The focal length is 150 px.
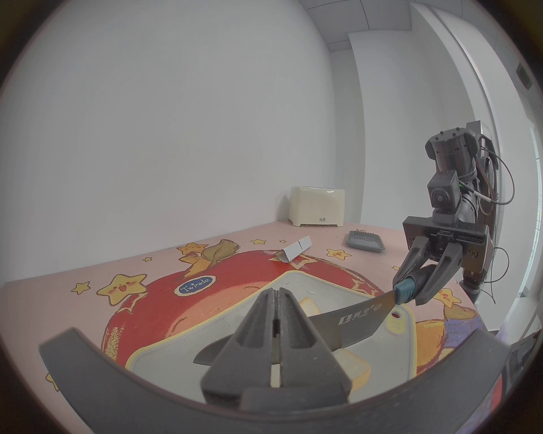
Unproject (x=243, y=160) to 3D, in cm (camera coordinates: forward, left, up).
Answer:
(45.2, 9.0, 17.8)

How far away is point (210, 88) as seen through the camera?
0.308m

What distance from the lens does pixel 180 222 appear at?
319mm

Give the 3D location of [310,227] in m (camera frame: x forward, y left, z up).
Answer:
(0.548, -0.149, -0.042)

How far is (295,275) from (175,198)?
302mm

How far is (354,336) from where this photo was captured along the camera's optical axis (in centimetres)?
6.7

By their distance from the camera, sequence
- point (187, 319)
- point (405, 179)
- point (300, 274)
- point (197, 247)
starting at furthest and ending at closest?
point (405, 179) > point (197, 247) > point (300, 274) > point (187, 319)

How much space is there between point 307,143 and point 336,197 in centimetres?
43.5

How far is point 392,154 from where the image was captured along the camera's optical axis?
1054 mm

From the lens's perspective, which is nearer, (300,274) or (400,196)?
(300,274)

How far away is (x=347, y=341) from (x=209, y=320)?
133 millimetres

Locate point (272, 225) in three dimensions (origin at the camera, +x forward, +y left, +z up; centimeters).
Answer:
(55.6, -0.6, -3.4)

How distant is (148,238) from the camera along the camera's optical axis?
259 millimetres

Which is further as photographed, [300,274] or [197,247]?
[197,247]

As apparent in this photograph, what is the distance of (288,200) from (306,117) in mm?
538

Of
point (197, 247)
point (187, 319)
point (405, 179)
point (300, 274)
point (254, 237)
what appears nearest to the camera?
point (187, 319)

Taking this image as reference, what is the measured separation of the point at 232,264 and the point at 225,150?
0.314 metres

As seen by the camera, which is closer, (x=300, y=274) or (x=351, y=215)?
(x=300, y=274)

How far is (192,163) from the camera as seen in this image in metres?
0.322

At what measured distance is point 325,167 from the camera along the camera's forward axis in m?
1.124

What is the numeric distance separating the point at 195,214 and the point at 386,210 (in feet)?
5.055

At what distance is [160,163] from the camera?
0.854 feet

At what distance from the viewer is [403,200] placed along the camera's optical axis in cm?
107.9
